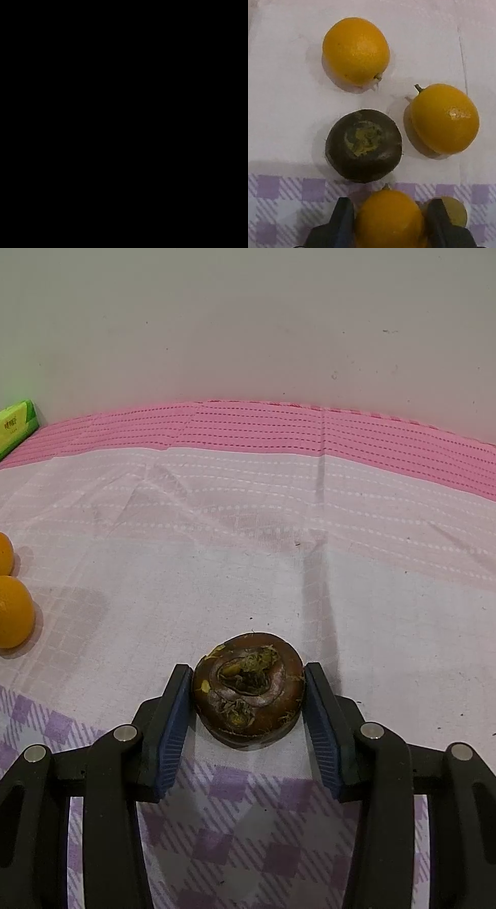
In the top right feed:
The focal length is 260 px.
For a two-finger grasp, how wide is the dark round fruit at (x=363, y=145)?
Approx. 3.8 cm.
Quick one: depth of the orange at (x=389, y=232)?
Approx. 10.7 cm.
